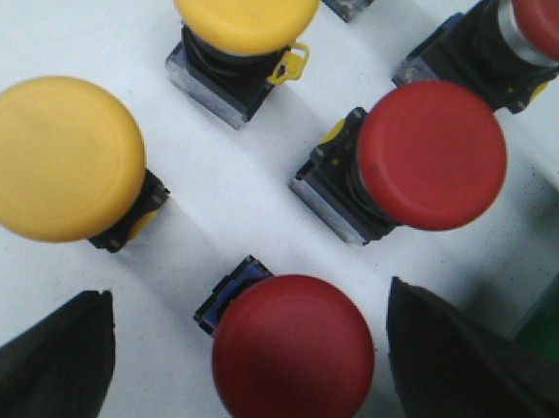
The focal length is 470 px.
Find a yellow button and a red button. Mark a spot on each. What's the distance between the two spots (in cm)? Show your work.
Yellow button: pixel (57, 156), depth: about 10.5 cm
Red button: pixel (293, 352), depth: about 10.8 cm
Gap in the image plane: about 6.8 cm
Depth gap = 10.8 - 10.5 = 0.3 cm
Total distance = sqrt(gap in the image plane^2 + depth gap^2) = sqrt(6.8^2 + 0.3^2) = 6.8 cm
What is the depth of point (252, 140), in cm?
18.8
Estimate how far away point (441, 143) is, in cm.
11.7
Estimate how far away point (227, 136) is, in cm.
18.7
